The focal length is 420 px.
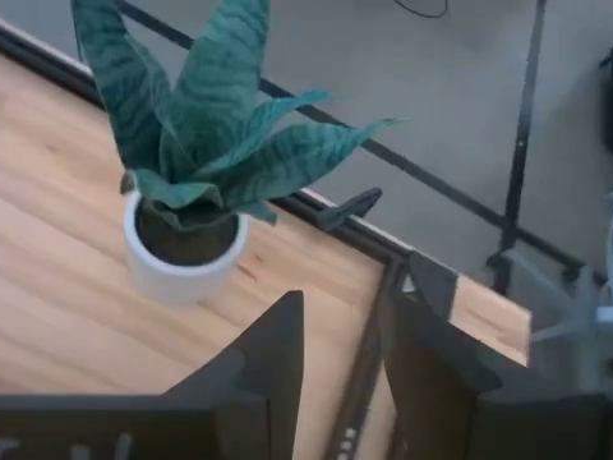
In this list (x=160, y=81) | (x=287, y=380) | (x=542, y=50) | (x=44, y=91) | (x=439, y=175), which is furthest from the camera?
(x=542, y=50)

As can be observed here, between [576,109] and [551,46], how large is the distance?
0.538m

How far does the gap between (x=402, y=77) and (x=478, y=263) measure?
0.986 meters

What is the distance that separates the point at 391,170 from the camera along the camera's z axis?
172.6 cm

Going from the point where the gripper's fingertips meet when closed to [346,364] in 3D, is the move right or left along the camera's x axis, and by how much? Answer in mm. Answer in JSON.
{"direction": "right", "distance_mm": 27}

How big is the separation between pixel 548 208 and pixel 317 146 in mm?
1993

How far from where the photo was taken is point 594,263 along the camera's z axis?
1.834 meters

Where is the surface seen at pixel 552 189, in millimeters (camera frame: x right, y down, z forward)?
(1187, -194, 1983)

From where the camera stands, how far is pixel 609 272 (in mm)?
1100

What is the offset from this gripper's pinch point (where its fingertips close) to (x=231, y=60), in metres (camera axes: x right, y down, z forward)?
(-0.057, -0.125, 0.149)

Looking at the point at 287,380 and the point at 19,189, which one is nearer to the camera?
the point at 287,380

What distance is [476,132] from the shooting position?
2007 mm

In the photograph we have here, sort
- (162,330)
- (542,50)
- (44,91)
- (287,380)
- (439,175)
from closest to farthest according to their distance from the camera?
1. (287,380)
2. (162,330)
3. (44,91)
4. (439,175)
5. (542,50)

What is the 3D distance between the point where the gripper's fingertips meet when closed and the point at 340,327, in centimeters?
30.5

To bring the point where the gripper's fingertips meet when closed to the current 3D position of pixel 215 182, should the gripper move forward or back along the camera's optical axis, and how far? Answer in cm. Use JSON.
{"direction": "forward", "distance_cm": 15.1}

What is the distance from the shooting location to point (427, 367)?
0.246ft

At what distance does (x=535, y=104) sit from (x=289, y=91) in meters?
1.445

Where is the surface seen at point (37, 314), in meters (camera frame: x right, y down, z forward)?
(-0.213, 0.067, 0.327)

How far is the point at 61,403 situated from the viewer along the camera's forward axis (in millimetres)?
35

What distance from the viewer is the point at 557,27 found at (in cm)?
277.8

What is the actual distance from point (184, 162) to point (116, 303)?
0.167 metres

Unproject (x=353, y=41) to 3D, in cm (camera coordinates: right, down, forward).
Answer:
(22.9, -92.5, 203.4)

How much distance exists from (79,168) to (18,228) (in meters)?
0.077

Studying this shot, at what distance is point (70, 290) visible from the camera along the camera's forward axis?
0.343 m

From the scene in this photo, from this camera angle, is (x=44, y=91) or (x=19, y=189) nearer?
(x=19, y=189)

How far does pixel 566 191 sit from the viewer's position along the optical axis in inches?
79.20

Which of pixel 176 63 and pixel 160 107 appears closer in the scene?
pixel 160 107
